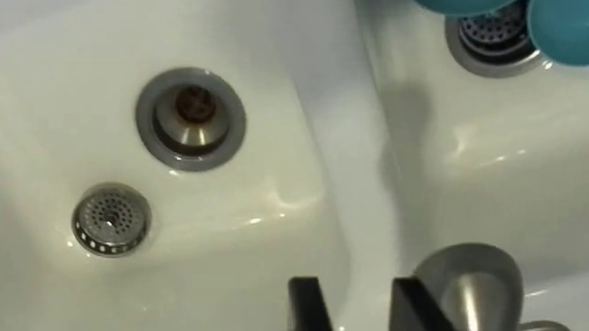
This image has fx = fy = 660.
Is the width of the loose strainer @ x=113, y=219 shorter than 40 mm?
No.

Horizontal centring check: should the loose strainer @ x=113, y=219 move left or right, with the camera held still?
right

